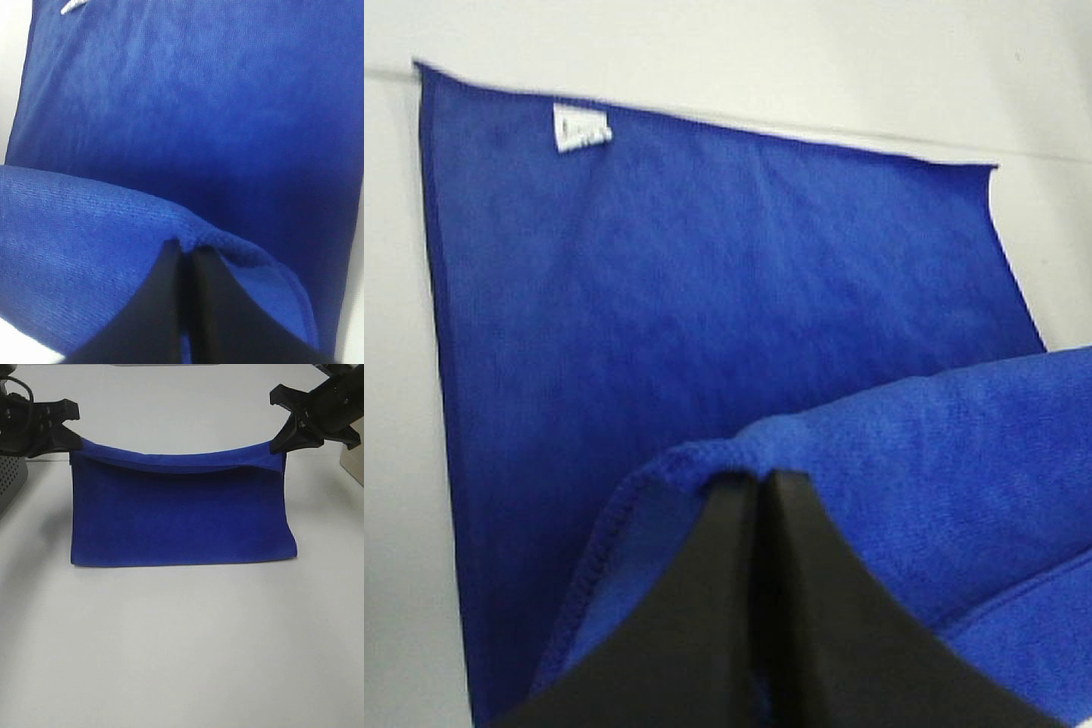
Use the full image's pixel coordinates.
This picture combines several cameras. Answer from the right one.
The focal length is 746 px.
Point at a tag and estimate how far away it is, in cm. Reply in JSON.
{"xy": [581, 131], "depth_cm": 34.3}
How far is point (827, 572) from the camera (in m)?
0.087
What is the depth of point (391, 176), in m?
0.293
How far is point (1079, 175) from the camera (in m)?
0.563
